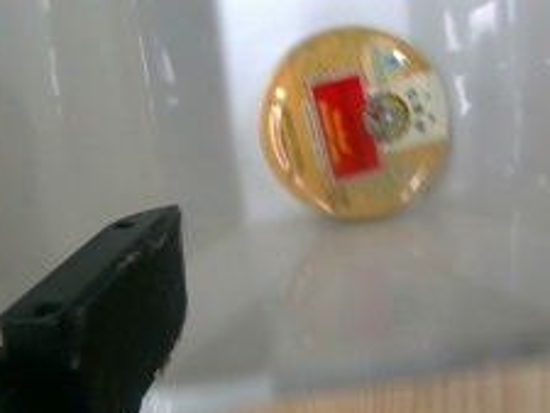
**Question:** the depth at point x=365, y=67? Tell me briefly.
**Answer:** About 207 mm.

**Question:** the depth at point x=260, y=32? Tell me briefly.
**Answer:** About 215 mm.

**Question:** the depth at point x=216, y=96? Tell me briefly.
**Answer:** About 221 mm.

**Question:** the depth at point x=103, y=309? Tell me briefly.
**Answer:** About 73 mm.

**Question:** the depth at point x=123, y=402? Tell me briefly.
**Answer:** About 78 mm.

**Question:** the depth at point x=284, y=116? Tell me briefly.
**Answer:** About 213 mm.

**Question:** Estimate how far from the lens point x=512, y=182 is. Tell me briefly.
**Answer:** 215 mm, roughly.

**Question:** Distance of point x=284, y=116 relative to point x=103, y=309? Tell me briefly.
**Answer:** Just about 151 mm.

